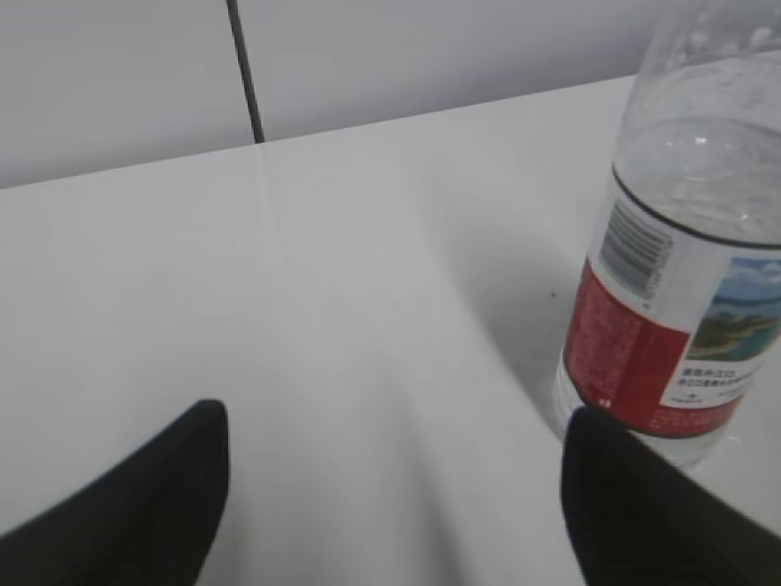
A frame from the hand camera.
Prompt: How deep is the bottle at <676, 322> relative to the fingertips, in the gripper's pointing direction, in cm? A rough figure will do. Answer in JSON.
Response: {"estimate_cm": 5}

